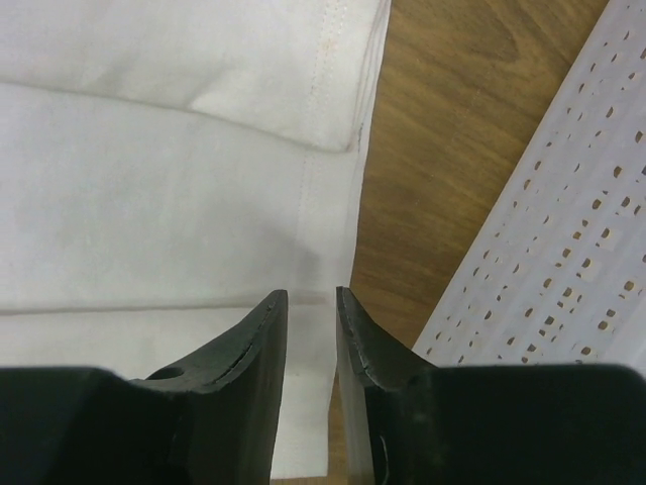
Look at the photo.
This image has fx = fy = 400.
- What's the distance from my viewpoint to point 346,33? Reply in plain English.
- Its depth is about 139 mm.
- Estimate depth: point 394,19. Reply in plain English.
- The depth is 148 mm.
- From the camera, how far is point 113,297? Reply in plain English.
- About 150 mm from the camera.
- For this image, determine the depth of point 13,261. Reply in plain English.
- Close to 135 mm.
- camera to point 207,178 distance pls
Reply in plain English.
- Its depth is about 146 mm.
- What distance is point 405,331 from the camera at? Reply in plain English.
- I'd estimate 203 mm.
